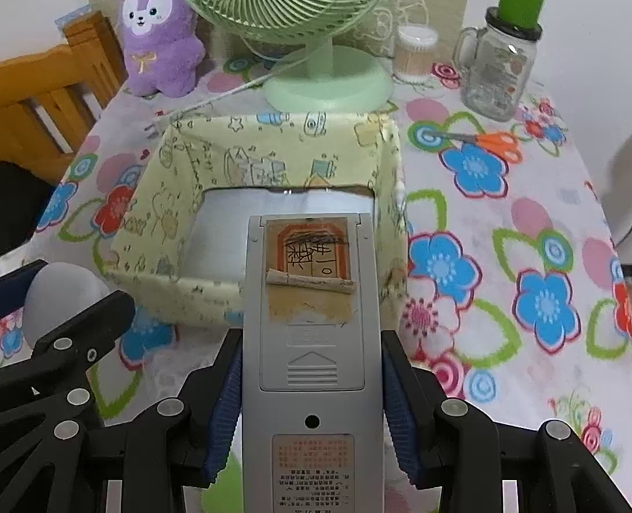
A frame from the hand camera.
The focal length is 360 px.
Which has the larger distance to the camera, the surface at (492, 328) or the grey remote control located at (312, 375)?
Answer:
surface at (492, 328)
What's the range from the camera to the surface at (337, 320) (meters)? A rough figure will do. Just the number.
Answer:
0.11
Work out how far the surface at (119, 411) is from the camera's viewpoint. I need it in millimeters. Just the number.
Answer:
255
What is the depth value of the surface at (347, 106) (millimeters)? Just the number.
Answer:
406
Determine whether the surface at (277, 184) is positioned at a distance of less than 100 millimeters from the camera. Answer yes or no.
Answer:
No
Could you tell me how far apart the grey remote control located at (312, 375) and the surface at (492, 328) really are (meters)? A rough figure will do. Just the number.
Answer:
0.23
